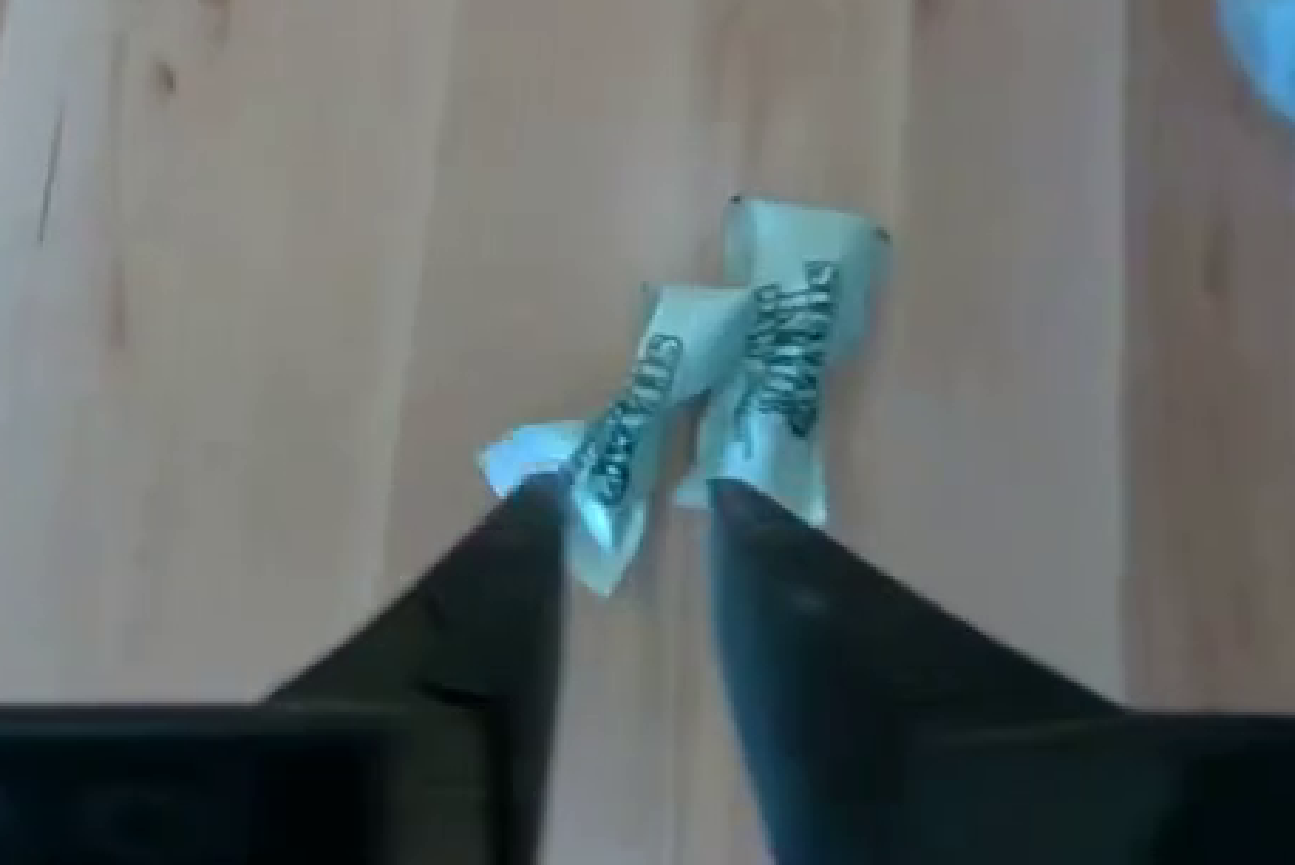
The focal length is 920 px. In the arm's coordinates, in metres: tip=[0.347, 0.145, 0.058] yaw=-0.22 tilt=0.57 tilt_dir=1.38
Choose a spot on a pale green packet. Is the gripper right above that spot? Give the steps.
Pale green packet: pixel (604, 449)
Going straight down, the gripper lands at: (628, 545)
Offset right in the picture ≈ -0.004 m
Offset up in the picture ≈ 0.017 m
Picture right, in the arm's axes = (cos(yaw), sin(yaw)) = (cos(-0.22), sin(-0.22)) = (0.976, -0.218)
Picture up, in the arm's axes = (-sin(yaw), cos(yaw)) = (0.218, 0.976)
Move = offset right × picture right + offset up × picture up = -0.004 × (0.976, -0.218) + 0.017 × (0.218, 0.976) = (0.000, 0.017) m
Goal = tip + move = (0.347, 0.145) + (0.000, 0.017) = (0.347, 0.162) m
Length of the move = √(0.000² + 0.017²) = 0.017 m
Lined up (within 0.02 m)? 0.017 < 0.02, so yes
